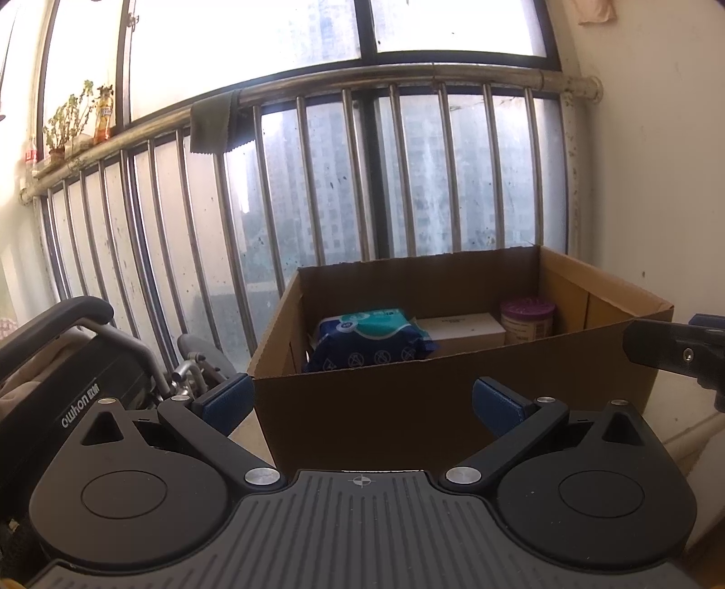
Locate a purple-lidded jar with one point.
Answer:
[528,320]

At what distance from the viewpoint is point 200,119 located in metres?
0.738

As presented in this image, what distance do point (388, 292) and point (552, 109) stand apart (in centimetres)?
75.2

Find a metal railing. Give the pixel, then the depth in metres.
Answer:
[356,181], 0.852 metres

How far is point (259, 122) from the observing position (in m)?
0.800

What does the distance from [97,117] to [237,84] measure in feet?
1.623

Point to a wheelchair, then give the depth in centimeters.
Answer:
(68, 363), 28.8 centimeters

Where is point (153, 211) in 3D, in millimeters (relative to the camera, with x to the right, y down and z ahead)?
(-640, -284, 916)

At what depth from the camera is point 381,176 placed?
0.844 m

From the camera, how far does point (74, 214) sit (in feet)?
2.759

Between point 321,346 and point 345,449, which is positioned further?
point 321,346

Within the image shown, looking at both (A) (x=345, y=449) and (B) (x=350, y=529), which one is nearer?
(B) (x=350, y=529)

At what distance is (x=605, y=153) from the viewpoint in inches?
24.90

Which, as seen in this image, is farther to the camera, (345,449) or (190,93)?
(190,93)

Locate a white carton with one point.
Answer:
(462, 329)

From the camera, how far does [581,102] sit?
62.9cm

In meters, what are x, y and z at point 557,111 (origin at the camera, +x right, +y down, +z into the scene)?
(0.552, -0.507, 0.668)

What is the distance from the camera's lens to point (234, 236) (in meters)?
0.923

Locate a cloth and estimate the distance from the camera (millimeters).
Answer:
(213, 123), 739 millimeters

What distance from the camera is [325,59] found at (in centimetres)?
75.6

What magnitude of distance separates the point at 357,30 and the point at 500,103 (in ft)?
1.468

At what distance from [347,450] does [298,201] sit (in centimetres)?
81.5

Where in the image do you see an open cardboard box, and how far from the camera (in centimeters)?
(408, 408), 16.8 centimeters
